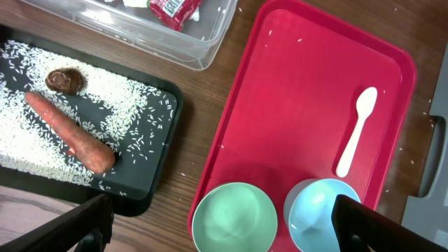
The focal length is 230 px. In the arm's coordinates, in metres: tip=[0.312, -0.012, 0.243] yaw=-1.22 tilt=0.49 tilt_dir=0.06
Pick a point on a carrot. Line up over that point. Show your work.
Carrot: pixel (92, 151)
Spot straight below the gripper: (198, 150)
Error right in the image: about -0.137 m
Error up in the image: about 0.001 m
Image right, in the arm's axes = (cos(yaw), sin(yaw)) = (cos(-1.22), sin(-1.22)) = (0.344, -0.939)
Image up, in the arm's axes = (-sin(yaw), cos(yaw)) = (0.939, 0.344)
Move = error right * image right + error up * image up = -0.137 * (0.344, -0.939) + 0.001 * (0.939, 0.344) = (-0.046, 0.129) m
Goal = tip + move = (0.312, -0.012) + (-0.046, 0.129) = (0.266, 0.117) m
Distance to move = sqrt((-0.046)^2 + 0.129^2) = 0.137 m
Already lined up (within 0.02 m)? 0.137 >= 0.02, so no
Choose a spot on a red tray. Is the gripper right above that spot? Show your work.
Red tray: pixel (315, 59)
Spot straight below the gripper: (198, 150)
Error right in the image: about 0.190 m
Error up in the image: about 0.149 m
Image right, in the arm's axes = (cos(yaw), sin(yaw)) = (cos(-1.22), sin(-1.22)) = (0.344, -0.939)
Image up, in the arm's axes = (-sin(yaw), cos(yaw)) = (0.939, 0.344)
Move = error right * image right + error up * image up = 0.190 * (0.344, -0.939) + 0.149 * (0.939, 0.344) = (0.205, -0.127) m
Goal = tip + move = (0.312, -0.012) + (0.205, -0.127) = (0.517, -0.139) m
Distance to move = sqrt(0.205^2 + (-0.127)^2) = 0.241 m
Lined up (within 0.02 m)? 0.241 >= 0.02, so no
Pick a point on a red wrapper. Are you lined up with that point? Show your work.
Red wrapper: pixel (173, 10)
Spot straight below the gripper: (198, 150)
Error right in the image: about -0.038 m
Error up in the image: about 0.192 m
Image right, in the arm's axes = (cos(yaw), sin(yaw)) = (cos(-1.22), sin(-1.22)) = (0.344, -0.939)
Image up, in the arm's axes = (-sin(yaw), cos(yaw)) = (0.939, 0.344)
Move = error right * image right + error up * image up = -0.038 * (0.344, -0.939) + 0.192 * (0.939, 0.344) = (0.167, 0.102) m
Goal = tip + move = (0.312, -0.012) + (0.167, 0.102) = (0.479, 0.090) m
Distance to move = sqrt(0.167^2 + 0.102^2) = 0.196 m
Lined up (within 0.02 m)? 0.196 >= 0.02, so no
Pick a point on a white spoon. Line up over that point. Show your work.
White spoon: pixel (366, 101)
Spot straight below the gripper: (198, 150)
Error right in the image: about 0.278 m
Error up in the image: about 0.082 m
Image right, in the arm's axes = (cos(yaw), sin(yaw)) = (cos(-1.22), sin(-1.22)) = (0.344, -0.939)
Image up, in the arm's axes = (-sin(yaw), cos(yaw)) = (0.939, 0.344)
Move = error right * image right + error up * image up = 0.278 * (0.344, -0.939) + 0.082 * (0.939, 0.344) = (0.173, -0.233) m
Goal = tip + move = (0.312, -0.012) + (0.173, -0.233) = (0.485, -0.245) m
Distance to move = sqrt(0.173^2 + (-0.233)^2) = 0.290 m
Already lined up (within 0.02 m)? 0.290 >= 0.02, so no
